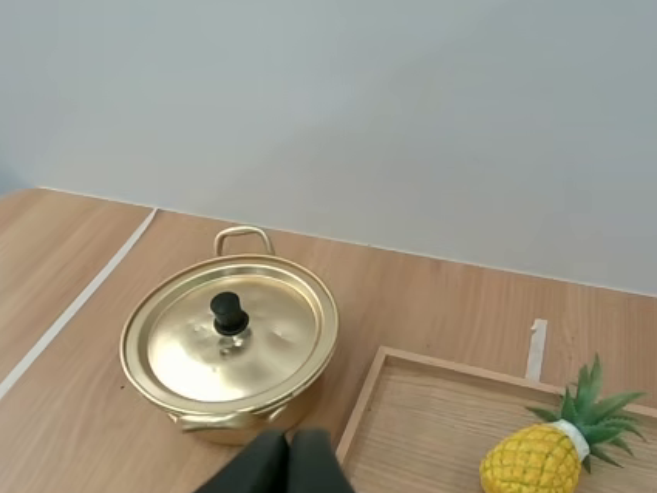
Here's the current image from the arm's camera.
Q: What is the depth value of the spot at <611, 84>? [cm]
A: 44.5
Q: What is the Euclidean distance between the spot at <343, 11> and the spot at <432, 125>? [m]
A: 0.118
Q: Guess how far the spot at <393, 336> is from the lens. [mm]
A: 547
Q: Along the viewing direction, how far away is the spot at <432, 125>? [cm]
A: 52.5
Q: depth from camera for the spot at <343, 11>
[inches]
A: 19.2
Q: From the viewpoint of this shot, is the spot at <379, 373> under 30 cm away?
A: nope
